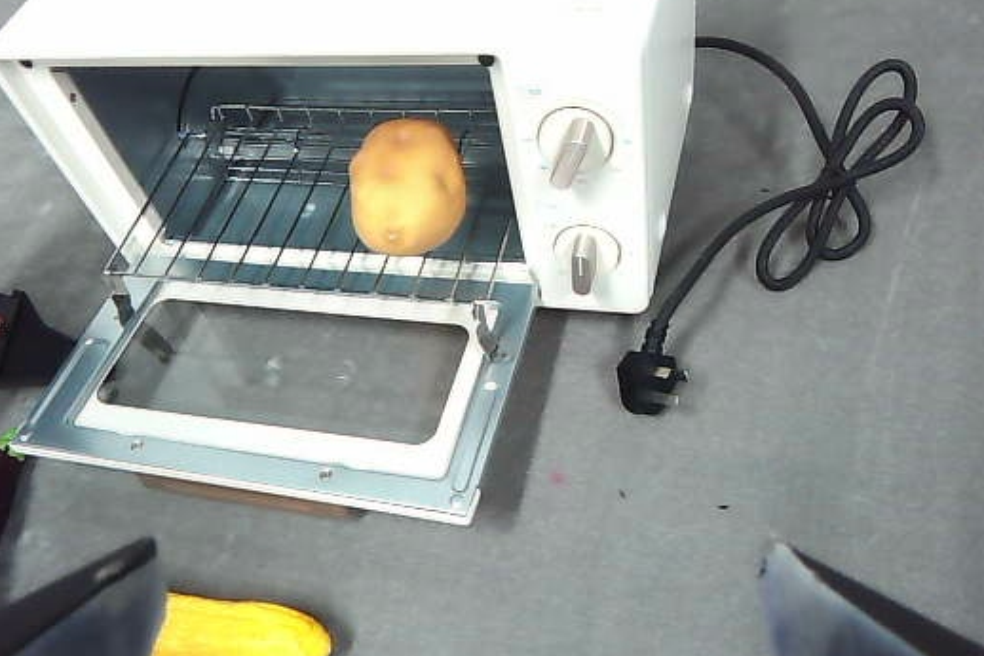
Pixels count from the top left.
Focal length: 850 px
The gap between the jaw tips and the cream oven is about 318 mm.
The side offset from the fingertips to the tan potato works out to 29 mm to the left.
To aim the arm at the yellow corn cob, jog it 112 mm to the left and 192 mm down.
